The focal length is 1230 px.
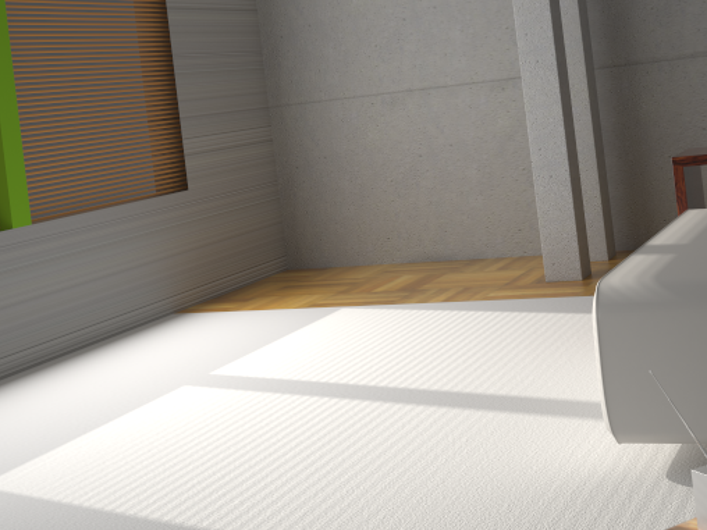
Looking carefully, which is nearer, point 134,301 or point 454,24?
point 134,301

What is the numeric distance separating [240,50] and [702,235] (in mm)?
4472

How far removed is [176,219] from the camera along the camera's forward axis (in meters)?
7.10

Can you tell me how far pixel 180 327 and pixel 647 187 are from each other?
2.81 m

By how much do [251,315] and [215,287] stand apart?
0.83 m

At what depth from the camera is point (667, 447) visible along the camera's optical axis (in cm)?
358

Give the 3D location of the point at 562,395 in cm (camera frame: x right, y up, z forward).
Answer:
(71, -44, 427)

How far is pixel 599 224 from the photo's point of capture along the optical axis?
6980mm

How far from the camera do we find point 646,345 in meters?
3.28

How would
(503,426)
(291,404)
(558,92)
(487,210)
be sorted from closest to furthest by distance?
1. (503,426)
2. (291,404)
3. (558,92)
4. (487,210)

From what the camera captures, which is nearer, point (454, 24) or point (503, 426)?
point (503, 426)

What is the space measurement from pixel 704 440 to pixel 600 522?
40cm

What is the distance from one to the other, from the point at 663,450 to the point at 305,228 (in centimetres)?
482

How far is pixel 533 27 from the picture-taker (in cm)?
632

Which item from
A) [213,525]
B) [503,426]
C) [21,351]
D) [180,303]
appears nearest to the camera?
[213,525]

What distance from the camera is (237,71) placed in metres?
7.78

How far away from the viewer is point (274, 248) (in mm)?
8131

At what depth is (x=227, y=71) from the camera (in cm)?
767

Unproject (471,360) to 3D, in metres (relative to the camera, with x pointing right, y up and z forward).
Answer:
(0.47, -0.37, 4.96)

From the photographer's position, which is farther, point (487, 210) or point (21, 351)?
point (487, 210)

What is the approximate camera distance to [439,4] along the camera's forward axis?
751 cm

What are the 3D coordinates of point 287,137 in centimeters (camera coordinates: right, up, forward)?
(-44, 84, 811)

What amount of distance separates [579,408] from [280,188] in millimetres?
4391
